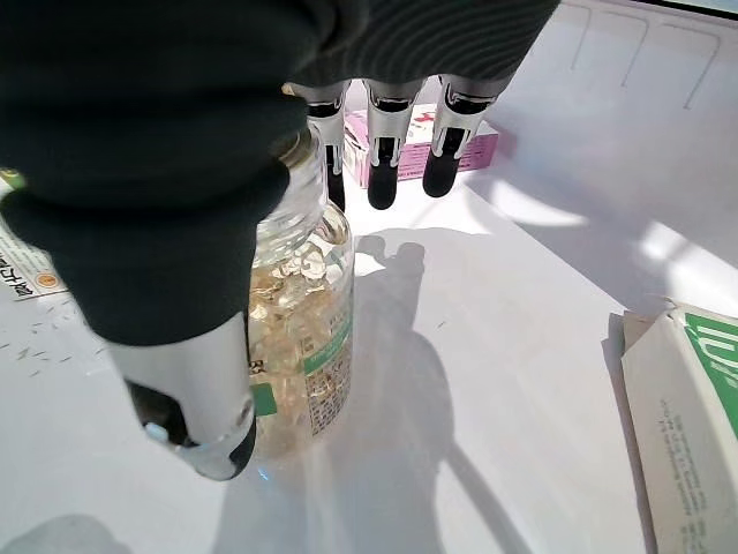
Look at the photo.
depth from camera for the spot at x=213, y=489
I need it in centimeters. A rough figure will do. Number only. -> 12
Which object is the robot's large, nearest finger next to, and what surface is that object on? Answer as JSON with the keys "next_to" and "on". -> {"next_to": "clear bottle", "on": "white surface"}
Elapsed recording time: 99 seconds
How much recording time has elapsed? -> 99 seconds
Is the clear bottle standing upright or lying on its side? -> Standing upright
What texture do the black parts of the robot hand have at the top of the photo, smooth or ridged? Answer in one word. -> Ridged
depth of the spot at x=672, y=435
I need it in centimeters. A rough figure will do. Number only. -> 12
